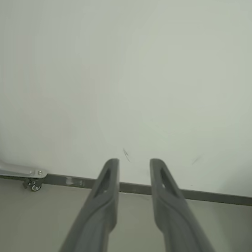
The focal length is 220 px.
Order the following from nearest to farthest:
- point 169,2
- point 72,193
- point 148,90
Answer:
point 169,2 < point 148,90 < point 72,193

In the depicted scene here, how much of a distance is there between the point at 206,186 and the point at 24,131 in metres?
0.74

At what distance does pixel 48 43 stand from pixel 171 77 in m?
0.38

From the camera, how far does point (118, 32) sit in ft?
2.18

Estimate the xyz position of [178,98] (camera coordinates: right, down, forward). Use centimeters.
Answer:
(17.5, -8.9, 72.8)

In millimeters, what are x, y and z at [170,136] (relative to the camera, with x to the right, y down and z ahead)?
(164, 40, 786)

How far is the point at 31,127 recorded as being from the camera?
0.79 metres

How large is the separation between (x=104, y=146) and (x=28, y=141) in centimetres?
27.6

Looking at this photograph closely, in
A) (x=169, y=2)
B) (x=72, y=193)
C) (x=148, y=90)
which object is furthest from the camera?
(x=72, y=193)

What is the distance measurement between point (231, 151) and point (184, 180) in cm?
21.1

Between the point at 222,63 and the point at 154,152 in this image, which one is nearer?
the point at 222,63

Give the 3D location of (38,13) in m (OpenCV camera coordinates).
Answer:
(-0.243, -0.313, 0.657)

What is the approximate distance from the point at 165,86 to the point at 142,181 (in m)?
0.39

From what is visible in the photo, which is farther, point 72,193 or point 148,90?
point 72,193

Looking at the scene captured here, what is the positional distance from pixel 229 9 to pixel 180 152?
47.4 centimetres

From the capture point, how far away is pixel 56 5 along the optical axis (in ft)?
2.12

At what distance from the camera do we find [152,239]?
69.7 cm

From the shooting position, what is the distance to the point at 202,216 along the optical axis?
817mm

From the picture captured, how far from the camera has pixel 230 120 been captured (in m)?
0.75

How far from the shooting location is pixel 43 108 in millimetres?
762

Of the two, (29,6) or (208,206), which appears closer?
(29,6)

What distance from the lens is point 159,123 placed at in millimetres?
768

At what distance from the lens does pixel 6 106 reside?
0.77 meters
